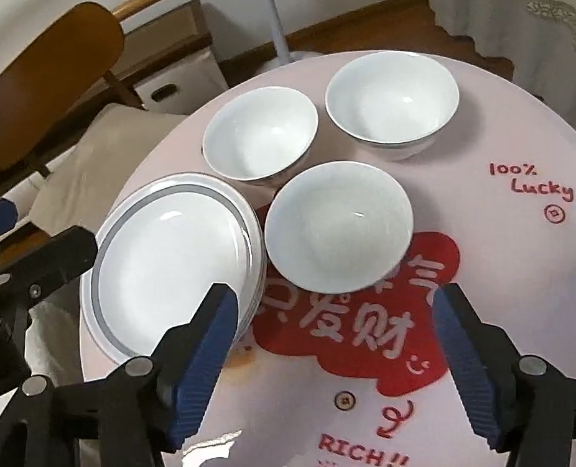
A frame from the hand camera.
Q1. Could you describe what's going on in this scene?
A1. Several white bowls and a white plate sit on a pale pink table decorated with a red design and some lettering. Black gripper fingers reach in from the bottom of the view, and part of a chair and the floor can be seen beyond the table.

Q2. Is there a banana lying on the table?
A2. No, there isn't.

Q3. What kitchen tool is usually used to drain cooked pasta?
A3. A colander.

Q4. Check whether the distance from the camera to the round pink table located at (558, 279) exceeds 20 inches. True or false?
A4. false

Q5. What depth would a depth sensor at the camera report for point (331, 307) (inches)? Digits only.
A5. 13.1

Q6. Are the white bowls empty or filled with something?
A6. The white bowls are empty.

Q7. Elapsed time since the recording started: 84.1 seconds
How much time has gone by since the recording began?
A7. 84.1 seconds have gone by since the recording began.

